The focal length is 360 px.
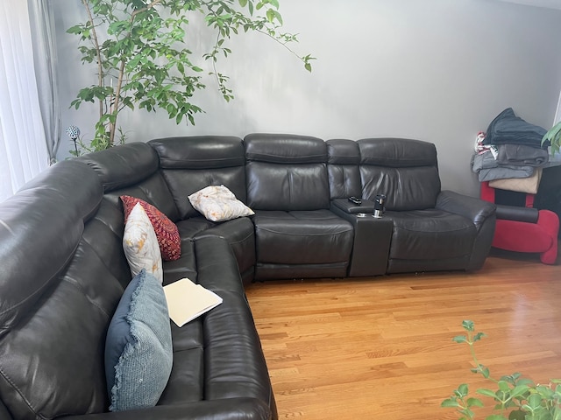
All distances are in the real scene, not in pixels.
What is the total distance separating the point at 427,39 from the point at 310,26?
1.18m

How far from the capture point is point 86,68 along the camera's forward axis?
290 centimetres

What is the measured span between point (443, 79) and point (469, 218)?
1527mm

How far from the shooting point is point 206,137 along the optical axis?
9.90ft

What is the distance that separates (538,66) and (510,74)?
35cm

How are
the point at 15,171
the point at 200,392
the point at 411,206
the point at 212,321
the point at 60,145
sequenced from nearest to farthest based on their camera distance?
1. the point at 200,392
2. the point at 212,321
3. the point at 15,171
4. the point at 60,145
5. the point at 411,206

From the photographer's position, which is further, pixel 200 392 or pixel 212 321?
pixel 212 321

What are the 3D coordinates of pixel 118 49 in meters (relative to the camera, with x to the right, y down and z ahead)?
(-1.02, -1.01, 2.29)

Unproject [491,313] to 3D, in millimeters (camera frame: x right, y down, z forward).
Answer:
(1475, 727, 2551)

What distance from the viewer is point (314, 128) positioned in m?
3.53

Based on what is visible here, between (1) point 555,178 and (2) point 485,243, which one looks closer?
(2) point 485,243

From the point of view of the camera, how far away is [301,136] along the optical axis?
3316mm

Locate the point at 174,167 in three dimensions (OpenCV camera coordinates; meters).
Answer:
(-0.85, -0.34, 2.92)

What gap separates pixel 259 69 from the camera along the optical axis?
3.27 m

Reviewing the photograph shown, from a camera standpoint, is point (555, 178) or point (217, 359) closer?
point (217, 359)

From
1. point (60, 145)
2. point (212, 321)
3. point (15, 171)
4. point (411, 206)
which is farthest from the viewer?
point (411, 206)

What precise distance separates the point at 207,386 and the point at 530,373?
5.91 feet

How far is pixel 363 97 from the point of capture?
11.6 ft

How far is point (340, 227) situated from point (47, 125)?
2.11m

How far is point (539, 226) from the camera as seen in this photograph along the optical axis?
10.7 ft

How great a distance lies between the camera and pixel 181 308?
1605mm

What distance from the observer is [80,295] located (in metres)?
1.18

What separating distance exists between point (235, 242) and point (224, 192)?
582mm
